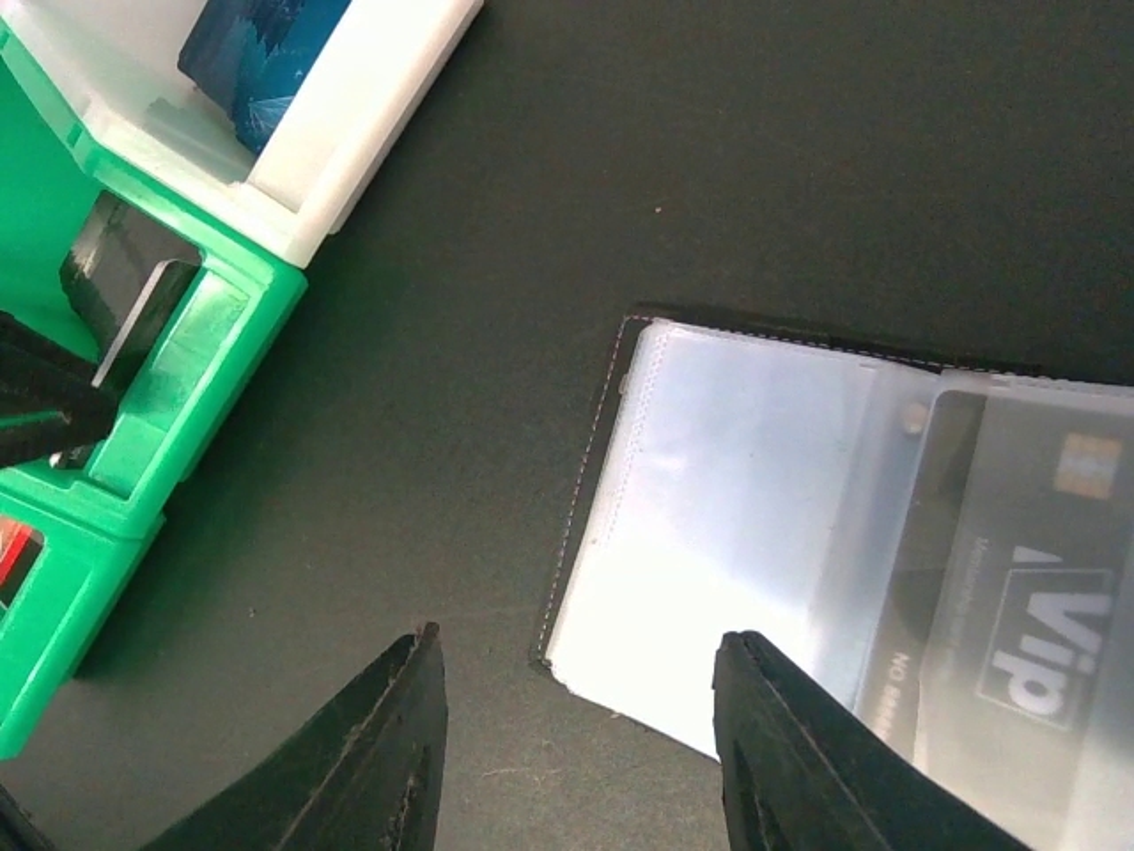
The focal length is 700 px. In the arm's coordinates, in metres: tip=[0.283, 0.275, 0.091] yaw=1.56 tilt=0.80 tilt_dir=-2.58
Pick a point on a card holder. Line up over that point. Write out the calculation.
Card holder: pixel (745, 534)
Where the gripper would land: (746, 623)
Offset right in the image ~ 0.004 m
Offset up in the image ~ 0.021 m
Image right, in the arm's axes = (cos(yaw), sin(yaw)) = (cos(1.56), sin(1.56)) = (0.011, 1.000)
Image up, in the arm's axes = (-sin(yaw), cos(yaw)) = (-1.000, 0.011)
Move = offset right * image right + offset up * image up = 0.004 * (0.011, 1.000) + 0.021 * (-1.000, 0.011) = (-0.021, 0.004) m
Goal = tip + move = (0.283, 0.275) + (-0.021, 0.004) = (0.262, 0.279) m
Distance to move = sqrt((-0.021)**2 + 0.004**2) = 0.021 m
Lined up before moving (within 0.02 m)? 0.021 >= 0.02, so no
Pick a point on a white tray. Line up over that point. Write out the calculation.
White tray: pixel (357, 107)
Where the gripper would land: (746, 623)
Offset right in the image ~ -0.107 m
Offset up in the image ~ 0.156 m
Image right, in the arm's axes = (cos(yaw), sin(yaw)) = (cos(1.56), sin(1.56)) = (0.011, 1.000)
Image up, in the arm's axes = (-sin(yaw), cos(yaw)) = (-1.000, 0.011)
Move = offset right * image right + offset up * image up = -0.107 * (0.011, 1.000) + 0.156 * (-1.000, 0.011) = (-0.157, -0.105) m
Goal = tip + move = (0.283, 0.275) + (-0.157, -0.105) = (0.126, 0.170) m
Distance to move = sqrt((-0.157)**2 + (-0.105)**2) = 0.189 m
Lined up before moving (within 0.02 m)? 0.189 >= 0.02, so no
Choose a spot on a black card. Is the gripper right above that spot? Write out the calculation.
Black card: pixel (1028, 621)
Where the gripper would land: (746, 623)
Offset right in the image ~ 0.057 m
Offset up in the image ~ 0.004 m
Image right, in the arm's axes = (cos(yaw), sin(yaw)) = (cos(1.56), sin(1.56)) = (0.011, 1.000)
Image up, in the arm's axes = (-sin(yaw), cos(yaw)) = (-1.000, 0.011)
Move = offset right * image right + offset up * image up = 0.057 * (0.011, 1.000) + 0.004 * (-1.000, 0.011) = (-0.003, 0.057) m
Goal = tip + move = (0.283, 0.275) + (-0.003, 0.057) = (0.280, 0.332) m
Distance to move = sqrt((-0.003)**2 + 0.057**2) = 0.057 m
Lined up (within 0.02 m)? 0.057 >= 0.02, so no
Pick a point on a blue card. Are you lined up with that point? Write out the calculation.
Blue card: pixel (268, 54)
Where the gripper would land: (746, 623)
Offset right in the image ~ -0.166 m
Offset up in the image ~ 0.206 m
Image right, in the arm's axes = (cos(yaw), sin(yaw)) = (cos(1.56), sin(1.56)) = (0.011, 1.000)
Image up, in the arm's axes = (-sin(yaw), cos(yaw)) = (-1.000, 0.011)
Move = offset right * image right + offset up * image up = -0.166 * (0.011, 1.000) + 0.206 * (-1.000, 0.011) = (-0.208, -0.164) m
Goal = tip + move = (0.283, 0.275) + (-0.208, -0.164) = (0.075, 0.111) m
Distance to move = sqrt((-0.208)**2 + (-0.164)**2) = 0.265 m
Lined up (within 0.02 m)? 0.265 >= 0.02, so no
